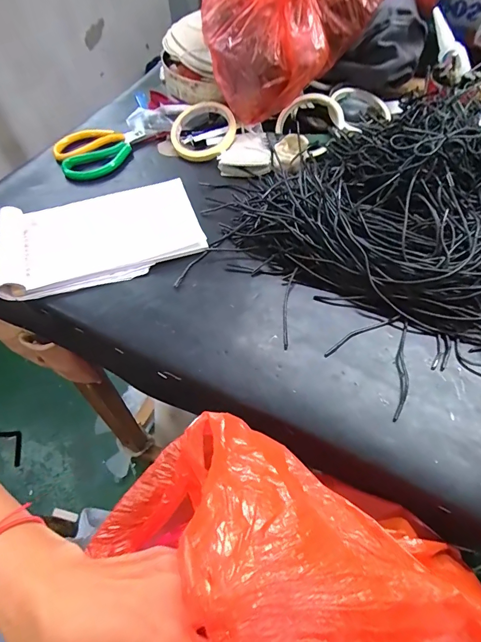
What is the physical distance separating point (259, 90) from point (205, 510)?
0.505m

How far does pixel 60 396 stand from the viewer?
3.598 ft

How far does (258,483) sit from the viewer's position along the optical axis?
0.221m

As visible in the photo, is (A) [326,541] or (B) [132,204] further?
(B) [132,204]

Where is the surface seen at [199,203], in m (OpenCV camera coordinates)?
(-0.052, -0.150, 0.481)

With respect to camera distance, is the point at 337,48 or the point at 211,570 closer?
the point at 211,570

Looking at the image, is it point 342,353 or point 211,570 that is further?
point 342,353

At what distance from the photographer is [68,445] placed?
1.024 meters

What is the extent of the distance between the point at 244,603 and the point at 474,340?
0.315 meters

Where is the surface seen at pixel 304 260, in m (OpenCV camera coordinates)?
(0.068, -0.063, 0.398)

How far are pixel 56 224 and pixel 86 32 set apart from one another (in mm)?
1193

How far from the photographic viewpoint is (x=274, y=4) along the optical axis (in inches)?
17.42

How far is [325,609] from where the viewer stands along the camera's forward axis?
7.84 inches

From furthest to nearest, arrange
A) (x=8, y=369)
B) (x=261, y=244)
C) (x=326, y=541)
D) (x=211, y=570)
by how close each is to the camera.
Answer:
(x=8, y=369) → (x=261, y=244) → (x=326, y=541) → (x=211, y=570)

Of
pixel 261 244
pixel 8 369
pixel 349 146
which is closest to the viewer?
pixel 261 244

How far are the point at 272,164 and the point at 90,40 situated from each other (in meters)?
1.259

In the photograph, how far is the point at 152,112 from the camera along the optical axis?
54.8 cm

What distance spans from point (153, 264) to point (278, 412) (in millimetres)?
213

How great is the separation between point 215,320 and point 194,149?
0.286m

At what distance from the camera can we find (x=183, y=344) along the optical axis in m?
0.367

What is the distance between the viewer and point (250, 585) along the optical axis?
0.179 metres

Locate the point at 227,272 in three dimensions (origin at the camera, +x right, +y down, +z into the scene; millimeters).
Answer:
(-15, -54, 416)

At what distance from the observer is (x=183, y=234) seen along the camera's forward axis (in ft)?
1.788
